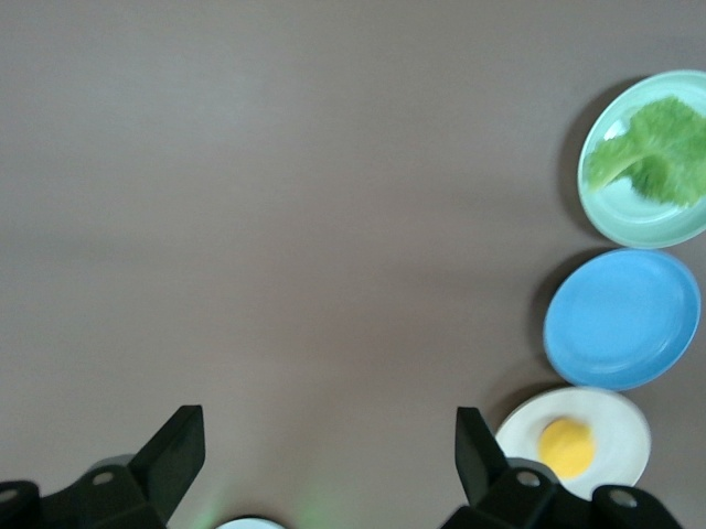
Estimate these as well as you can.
Q: Is pixel (31,24) less than 50 inches out from the lens? Yes or no?
A: yes
Q: Say how far pixel (599,220) is from pixel (600,110). In inches, please. A rough figure will do.
A: 5
Q: Estimate the distance from the camera to pixel (242,294). In inches, please. A rough figure will do.
A: 22
Q: Is the camera more than 13 inches away from pixel (599,220)? Yes or no?
A: yes
Q: Is it the case that pixel (643,509) lies farther from the camera than pixel (651,379)? Yes or no?
A: no
Q: Depth to pixel (600,110), please. In inches, please. A rough figure will do.
A: 20
Q: the depth at pixel (341,177) in inches? A rough figure will do.
A: 21
